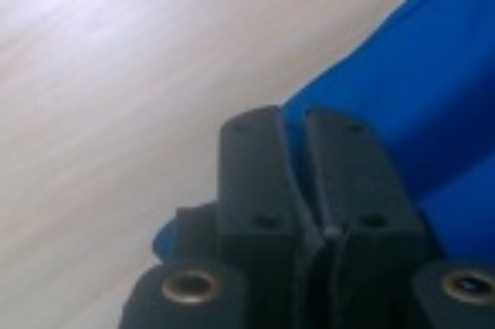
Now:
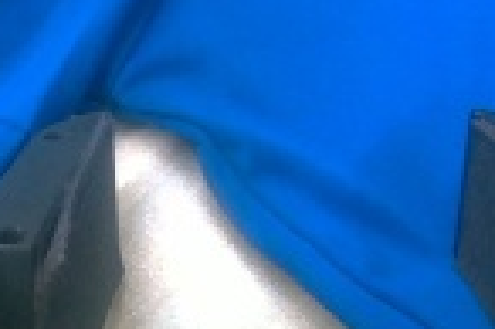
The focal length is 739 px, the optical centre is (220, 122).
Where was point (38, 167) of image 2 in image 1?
on the gripper
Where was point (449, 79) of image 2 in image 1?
out of view
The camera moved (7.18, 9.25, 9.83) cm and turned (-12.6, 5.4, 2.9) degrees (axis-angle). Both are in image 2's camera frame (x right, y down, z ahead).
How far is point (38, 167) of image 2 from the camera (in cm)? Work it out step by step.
In image 1: it moves with the camera, so can't triangulate
Depth by eye ≈ 8.2 cm
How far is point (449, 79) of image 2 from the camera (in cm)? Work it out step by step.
In image 1: out of view, so can't triangulate
Depth by eye ≈ 12.3 cm
